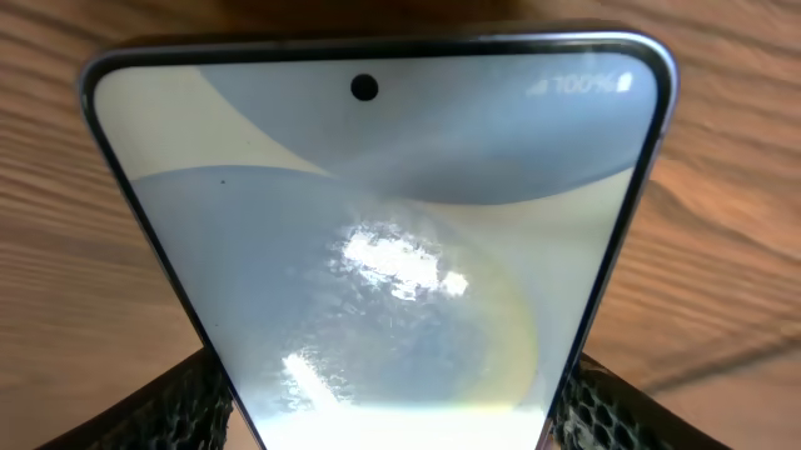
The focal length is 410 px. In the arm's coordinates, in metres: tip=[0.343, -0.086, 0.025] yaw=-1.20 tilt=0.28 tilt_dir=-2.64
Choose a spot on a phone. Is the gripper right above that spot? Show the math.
Phone: at (382, 185)
Spot straight below the gripper: (397, 369)
Error right in the picture ≈ -0.002 m
Error up in the picture ≈ 0.053 m
Picture right, in the arm's axes = (cos(yaw), sin(yaw)) = (cos(-1.20), sin(-1.20)) = (0.362, -0.932)
Picture up, in the arm's axes = (-sin(yaw), cos(yaw)) = (0.932, 0.362)
Move = error right × picture right + error up × picture up = -0.002 × (0.362, -0.932) + 0.053 × (0.932, 0.362) = (0.049, 0.021) m
Goal = tip + move = (0.343, -0.086) + (0.049, 0.021) = (0.392, -0.065) m
Length of the move = √(0.049² + 0.021²) = 0.053 m
Lined up (within 0.02 m)? 0.053 ≥ 0.02, so no
